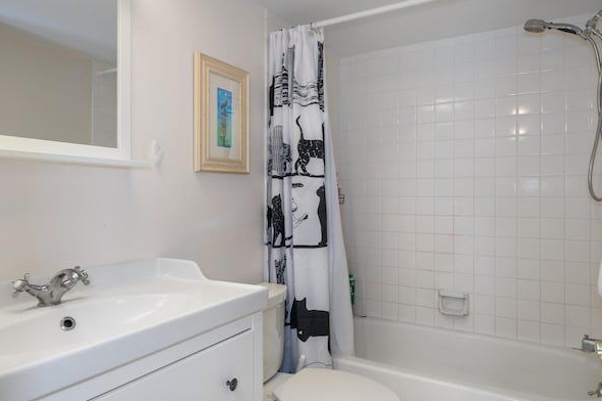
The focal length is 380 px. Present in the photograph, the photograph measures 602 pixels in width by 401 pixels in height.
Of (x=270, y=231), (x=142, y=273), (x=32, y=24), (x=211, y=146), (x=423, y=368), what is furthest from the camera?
(x=423, y=368)

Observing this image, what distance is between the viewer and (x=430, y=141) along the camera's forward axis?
95.8 inches

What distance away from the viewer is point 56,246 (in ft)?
3.69

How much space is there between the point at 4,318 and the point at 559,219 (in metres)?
2.46

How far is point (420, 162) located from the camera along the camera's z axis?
2.47 m

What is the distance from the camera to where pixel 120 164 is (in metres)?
1.23

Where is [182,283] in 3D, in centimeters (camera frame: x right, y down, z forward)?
(-39, 27, 125)

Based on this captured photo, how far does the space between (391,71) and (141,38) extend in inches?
67.8

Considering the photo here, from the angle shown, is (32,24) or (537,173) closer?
(32,24)

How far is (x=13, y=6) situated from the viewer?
103 cm

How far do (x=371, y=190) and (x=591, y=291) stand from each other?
1.37m

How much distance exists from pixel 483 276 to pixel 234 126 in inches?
67.4

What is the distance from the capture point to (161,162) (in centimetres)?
146

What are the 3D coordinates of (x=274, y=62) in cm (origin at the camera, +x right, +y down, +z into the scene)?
(-14, -72, 199)

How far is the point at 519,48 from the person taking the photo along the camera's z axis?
2.19 metres

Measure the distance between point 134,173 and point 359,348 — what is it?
6.25ft

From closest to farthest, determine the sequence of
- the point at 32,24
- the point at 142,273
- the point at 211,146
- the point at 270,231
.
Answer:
the point at 32,24
the point at 142,273
the point at 211,146
the point at 270,231

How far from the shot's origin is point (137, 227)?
1.36 m

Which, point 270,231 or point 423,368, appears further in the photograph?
point 423,368

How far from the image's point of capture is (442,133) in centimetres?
240

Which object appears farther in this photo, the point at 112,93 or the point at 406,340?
the point at 406,340

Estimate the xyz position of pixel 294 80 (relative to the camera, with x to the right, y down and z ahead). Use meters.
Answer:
(-0.03, -0.62, 1.94)

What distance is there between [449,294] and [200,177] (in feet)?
5.49
